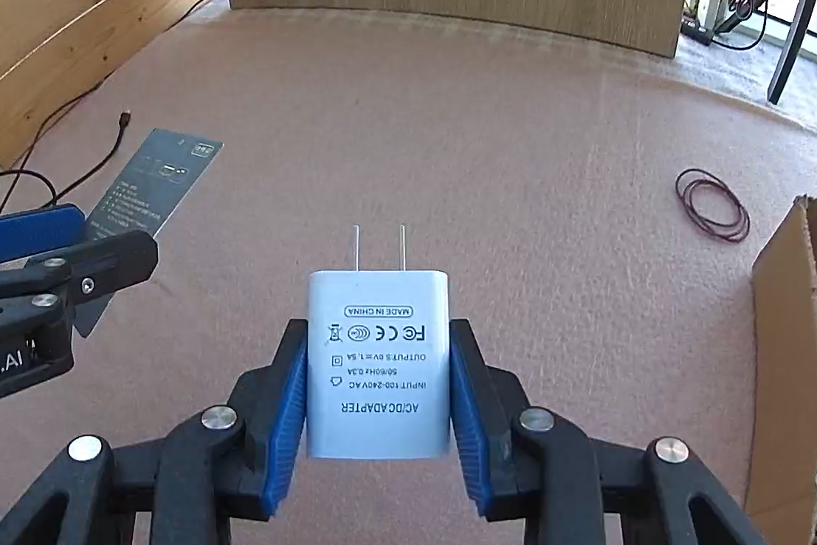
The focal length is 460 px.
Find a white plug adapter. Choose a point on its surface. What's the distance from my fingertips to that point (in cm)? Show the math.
Where the fingertips would meet: at (379, 340), depth ≈ 12.9 cm
White plug adapter: at (376, 324), depth ≈ 10.4 cm
Forward = object depth - fingertip depth = 10.4 - 12.9 = -2.5 cm
Right of the fingertips ≈ -0.1 cm
Down from the fingertips ≈ -1.1 cm
Total distance = √(forward² + right² + down²) = √((-2.5)² + (-0.1)² + (-1.1)²) = 2.7 cm
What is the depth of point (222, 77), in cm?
43.2
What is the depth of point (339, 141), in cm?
33.3
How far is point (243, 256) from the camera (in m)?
0.27
